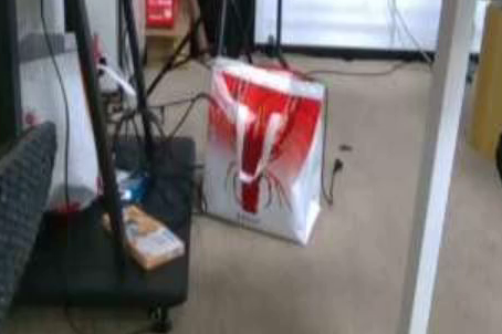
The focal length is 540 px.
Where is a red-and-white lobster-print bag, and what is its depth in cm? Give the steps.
Pixel: (265, 111)
Edges: (207, 147), (321, 155)
Size in pixels = sqrt((321 - 207)^2 + (155 - 147)^2) = 114 px
True size: about 28.5 cm
Depth = focal length * true size / size in pixels = 540 * 28.5 / 114 = 135.0 cm
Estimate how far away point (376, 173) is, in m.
1.715
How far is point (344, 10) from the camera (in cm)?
287.6
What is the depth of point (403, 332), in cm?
85.4
